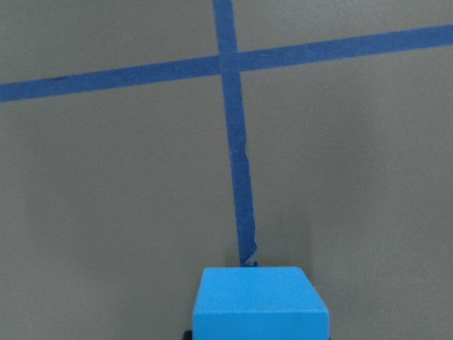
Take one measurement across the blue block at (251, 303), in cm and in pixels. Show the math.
Physical size ≈ 4.6 cm
Opposite edges: (195, 303), (323, 303)
Size in pixels = 323 - 195 = 128 px
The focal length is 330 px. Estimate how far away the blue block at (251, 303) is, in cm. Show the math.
Depth = focal length * physical size / size in pixels = 330 * 4.6 / 128 = 11.9 cm
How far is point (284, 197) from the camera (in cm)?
17.2
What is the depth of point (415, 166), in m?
0.167
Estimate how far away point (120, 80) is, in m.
0.176
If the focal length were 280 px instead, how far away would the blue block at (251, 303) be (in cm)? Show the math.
Depth = focal length * physical size / size in pixels = 280 * 4.6 / 128 = 10.1 cm
